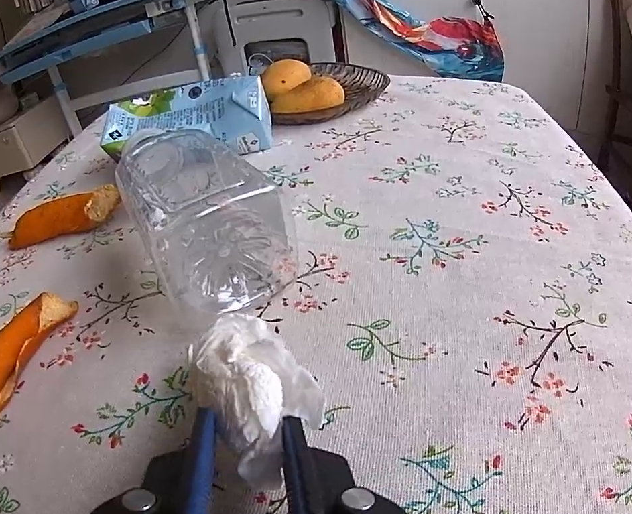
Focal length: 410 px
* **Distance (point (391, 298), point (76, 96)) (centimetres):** 171.3
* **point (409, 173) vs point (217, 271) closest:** point (217, 271)
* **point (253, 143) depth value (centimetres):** 28.9
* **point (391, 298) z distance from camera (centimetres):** 17.5
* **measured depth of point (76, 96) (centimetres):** 139.5
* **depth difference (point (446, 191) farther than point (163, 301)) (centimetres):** 5.3
